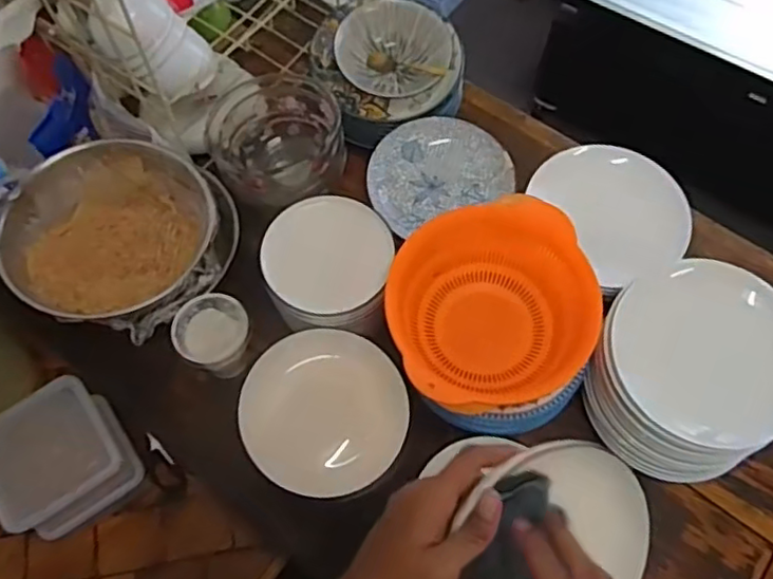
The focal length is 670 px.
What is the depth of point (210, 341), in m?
0.806
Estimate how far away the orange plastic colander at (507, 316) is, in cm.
77.3
